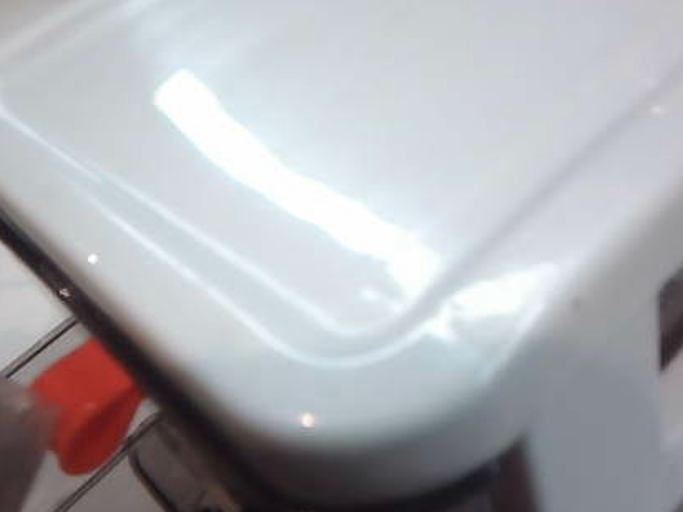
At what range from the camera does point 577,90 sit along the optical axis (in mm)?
84

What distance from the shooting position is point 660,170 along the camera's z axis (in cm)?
7.2

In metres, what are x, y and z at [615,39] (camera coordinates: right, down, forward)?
(0.032, -0.025, 0.089)

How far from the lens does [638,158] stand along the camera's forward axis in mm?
73

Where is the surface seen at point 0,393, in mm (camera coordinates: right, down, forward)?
(-47, 19, 102)

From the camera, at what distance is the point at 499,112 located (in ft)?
0.278

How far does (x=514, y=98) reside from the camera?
86 mm

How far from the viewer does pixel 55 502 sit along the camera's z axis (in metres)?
0.260

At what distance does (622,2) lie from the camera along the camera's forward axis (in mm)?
95

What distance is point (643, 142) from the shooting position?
2.95 inches

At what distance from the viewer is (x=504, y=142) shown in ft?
0.264
